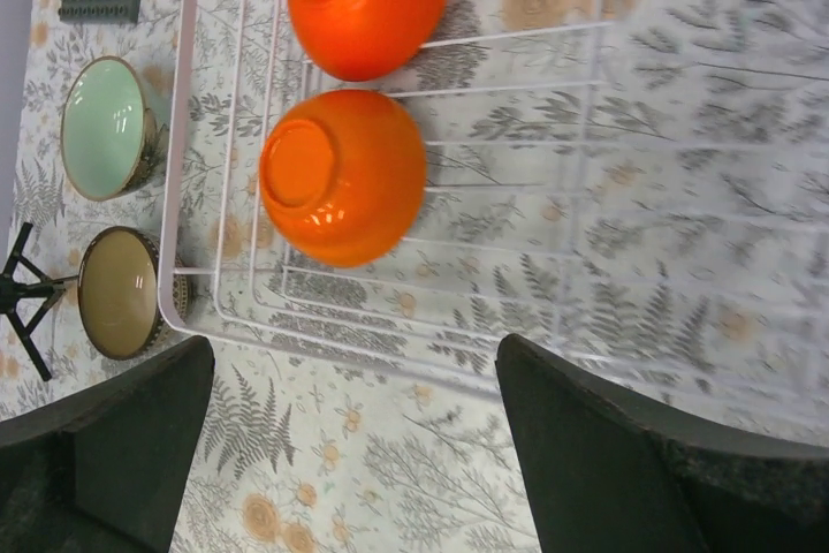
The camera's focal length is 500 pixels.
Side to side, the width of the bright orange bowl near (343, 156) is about 10.0 centimeters.
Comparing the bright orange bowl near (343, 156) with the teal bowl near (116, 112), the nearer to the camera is the bright orange bowl.
